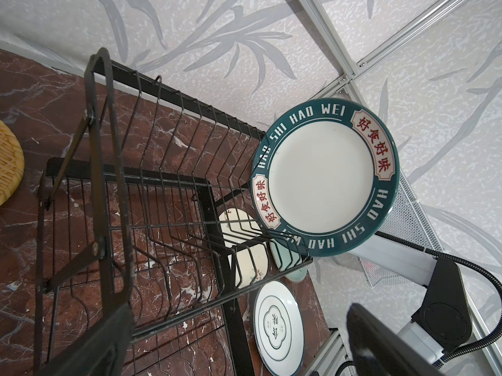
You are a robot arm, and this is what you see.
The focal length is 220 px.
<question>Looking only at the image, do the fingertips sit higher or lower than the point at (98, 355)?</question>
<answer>Higher.</answer>
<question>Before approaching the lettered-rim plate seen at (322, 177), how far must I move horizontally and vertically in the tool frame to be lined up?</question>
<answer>Right 11.7cm and down 3.2cm.</answer>
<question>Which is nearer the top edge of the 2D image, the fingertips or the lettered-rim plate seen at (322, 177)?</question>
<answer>The lettered-rim plate seen at (322, 177).</answer>
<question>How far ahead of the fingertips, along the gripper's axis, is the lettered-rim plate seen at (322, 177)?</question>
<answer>21.7cm.</answer>
